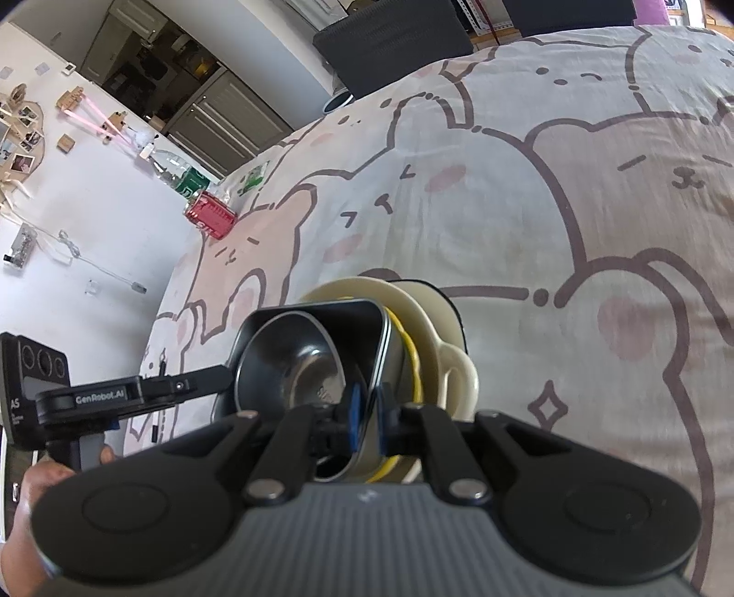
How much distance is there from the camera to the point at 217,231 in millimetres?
589

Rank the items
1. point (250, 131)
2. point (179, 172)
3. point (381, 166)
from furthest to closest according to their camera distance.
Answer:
point (250, 131)
point (179, 172)
point (381, 166)

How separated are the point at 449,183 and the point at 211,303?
409mm

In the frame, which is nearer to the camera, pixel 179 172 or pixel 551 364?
pixel 551 364

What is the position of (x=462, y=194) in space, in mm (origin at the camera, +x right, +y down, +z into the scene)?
(96, -119, 321)

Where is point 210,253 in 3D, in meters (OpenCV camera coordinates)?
(-0.305, -0.113, 0.611)

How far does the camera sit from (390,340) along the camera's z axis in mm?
168

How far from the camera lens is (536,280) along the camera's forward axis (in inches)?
9.57

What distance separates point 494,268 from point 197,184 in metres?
0.612

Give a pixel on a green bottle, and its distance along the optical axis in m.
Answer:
(183, 177), 0.585 m

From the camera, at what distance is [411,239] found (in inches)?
13.12

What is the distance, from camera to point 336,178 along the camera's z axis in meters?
0.462

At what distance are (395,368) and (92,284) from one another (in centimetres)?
115.5

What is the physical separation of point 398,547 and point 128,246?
4.214 ft

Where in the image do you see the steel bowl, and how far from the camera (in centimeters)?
(293, 368), 21.6 centimeters

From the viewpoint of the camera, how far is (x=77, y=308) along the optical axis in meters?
0.807

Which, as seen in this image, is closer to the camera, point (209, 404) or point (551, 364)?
point (551, 364)

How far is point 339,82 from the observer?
2006mm

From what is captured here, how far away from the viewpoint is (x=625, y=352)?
0.183 meters
